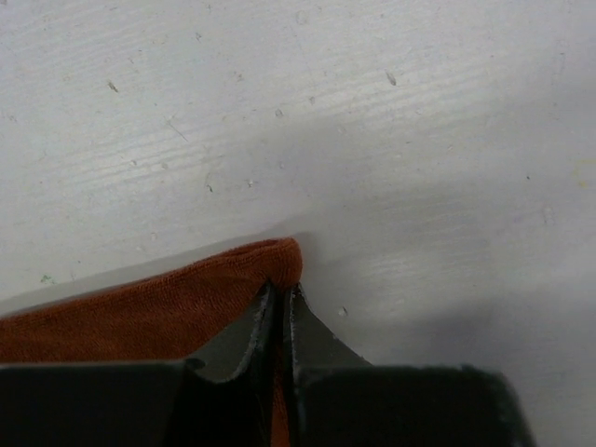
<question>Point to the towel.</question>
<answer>169,302</answer>
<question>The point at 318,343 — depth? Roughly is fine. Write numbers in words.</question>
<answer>Eight centimetres</answer>
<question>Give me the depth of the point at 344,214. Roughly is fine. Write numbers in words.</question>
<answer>Fifteen centimetres</answer>
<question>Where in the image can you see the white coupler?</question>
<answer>Not visible</answer>
